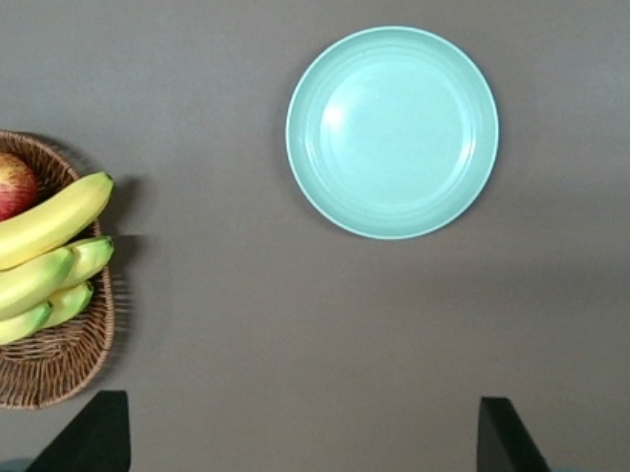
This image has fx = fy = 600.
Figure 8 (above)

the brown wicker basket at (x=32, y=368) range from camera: 630mm
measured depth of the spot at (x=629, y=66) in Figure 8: 546mm
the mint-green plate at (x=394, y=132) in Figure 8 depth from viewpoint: 566mm
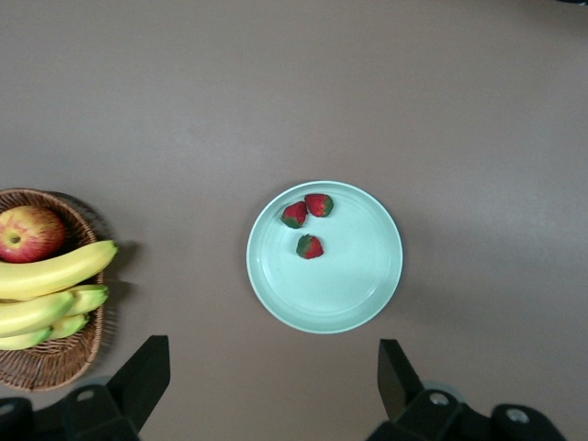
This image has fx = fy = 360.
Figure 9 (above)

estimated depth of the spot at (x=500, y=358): 483mm
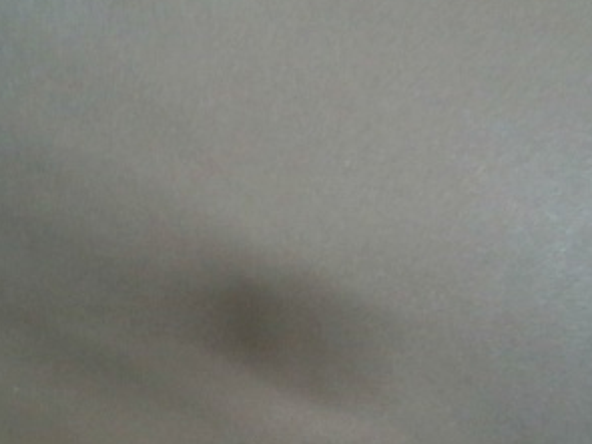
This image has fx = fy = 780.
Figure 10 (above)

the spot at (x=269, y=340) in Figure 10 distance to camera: 203mm
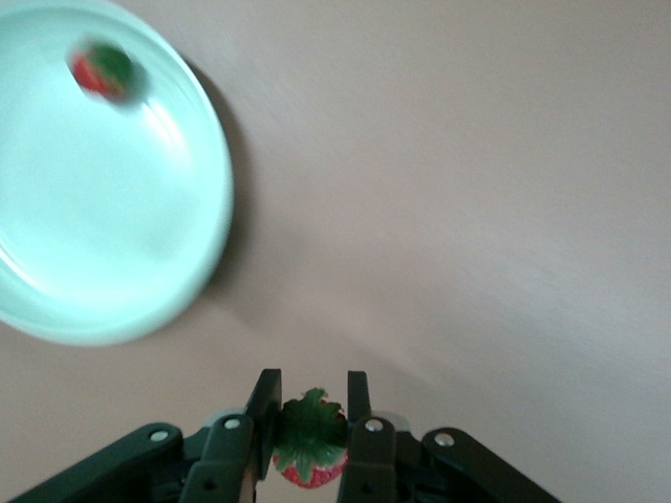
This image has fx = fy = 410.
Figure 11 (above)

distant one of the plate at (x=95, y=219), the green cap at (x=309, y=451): The plate
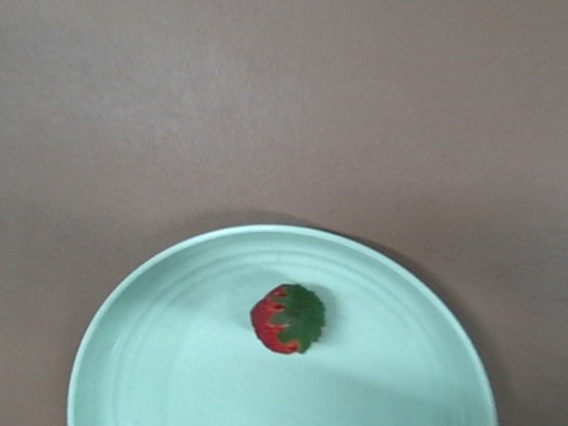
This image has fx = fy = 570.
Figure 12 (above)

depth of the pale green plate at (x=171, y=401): 275mm
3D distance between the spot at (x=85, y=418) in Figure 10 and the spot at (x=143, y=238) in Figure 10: 51mm
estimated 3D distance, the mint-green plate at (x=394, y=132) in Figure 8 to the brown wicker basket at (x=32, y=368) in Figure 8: 441mm
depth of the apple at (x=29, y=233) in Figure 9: 425mm
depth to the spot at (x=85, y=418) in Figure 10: 206mm
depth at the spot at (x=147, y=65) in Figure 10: 193mm
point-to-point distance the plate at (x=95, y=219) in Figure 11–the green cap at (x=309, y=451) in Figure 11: 208mm
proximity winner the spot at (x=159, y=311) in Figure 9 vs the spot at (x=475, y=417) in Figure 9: The spot at (x=475, y=417) in Figure 9
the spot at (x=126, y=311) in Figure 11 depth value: 255mm
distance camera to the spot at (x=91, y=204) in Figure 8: 544mm
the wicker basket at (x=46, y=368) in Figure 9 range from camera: 500mm
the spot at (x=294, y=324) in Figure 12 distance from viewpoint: 237mm
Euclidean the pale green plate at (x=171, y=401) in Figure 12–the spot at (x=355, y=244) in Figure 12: 124mm
